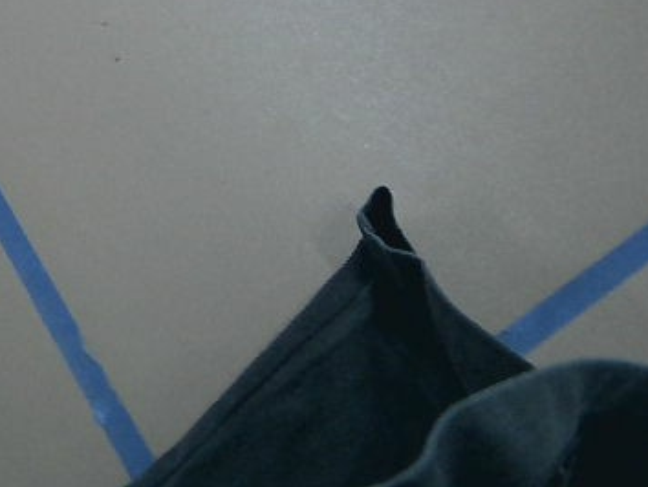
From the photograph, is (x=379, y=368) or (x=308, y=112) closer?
(x=379, y=368)

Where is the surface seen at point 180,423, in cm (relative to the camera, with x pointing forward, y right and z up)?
(28.4, -4.8, -6.0)

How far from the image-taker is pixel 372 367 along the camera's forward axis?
0.900 feet

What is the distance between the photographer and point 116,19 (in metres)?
0.35

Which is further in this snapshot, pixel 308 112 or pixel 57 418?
pixel 308 112

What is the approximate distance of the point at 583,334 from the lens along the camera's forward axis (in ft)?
0.90

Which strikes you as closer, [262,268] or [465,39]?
[262,268]

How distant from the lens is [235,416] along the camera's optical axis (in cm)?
27.3

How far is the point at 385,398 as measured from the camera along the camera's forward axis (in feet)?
0.89

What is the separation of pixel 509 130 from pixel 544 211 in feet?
0.11

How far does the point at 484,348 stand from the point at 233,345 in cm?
8.3

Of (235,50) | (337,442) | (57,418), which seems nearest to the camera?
(337,442)

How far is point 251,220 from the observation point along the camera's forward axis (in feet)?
1.01

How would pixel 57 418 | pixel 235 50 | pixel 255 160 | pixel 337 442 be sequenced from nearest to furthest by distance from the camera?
1. pixel 337 442
2. pixel 57 418
3. pixel 255 160
4. pixel 235 50

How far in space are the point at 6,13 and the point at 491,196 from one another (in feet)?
0.75

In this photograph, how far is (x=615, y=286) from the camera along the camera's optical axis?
0.28 metres

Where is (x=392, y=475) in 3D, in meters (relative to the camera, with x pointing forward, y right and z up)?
(0.262, 0.020, -0.068)

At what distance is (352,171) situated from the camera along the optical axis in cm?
30.8

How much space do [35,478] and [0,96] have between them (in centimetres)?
16.1

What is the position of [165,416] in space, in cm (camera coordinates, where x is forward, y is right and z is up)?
(28.6, -5.3, -5.8)

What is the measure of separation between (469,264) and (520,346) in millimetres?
31

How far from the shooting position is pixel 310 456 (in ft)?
0.88

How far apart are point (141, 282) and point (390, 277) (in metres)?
0.09
